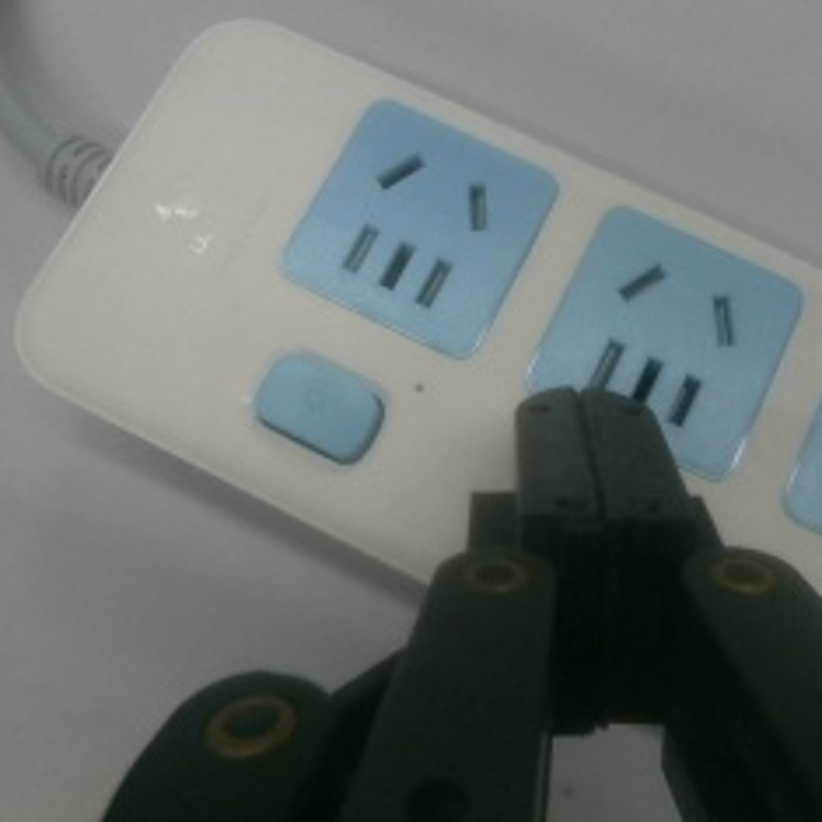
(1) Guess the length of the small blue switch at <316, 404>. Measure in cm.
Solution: 1.8
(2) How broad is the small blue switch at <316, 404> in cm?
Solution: 1.2
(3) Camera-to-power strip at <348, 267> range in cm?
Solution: 11.7
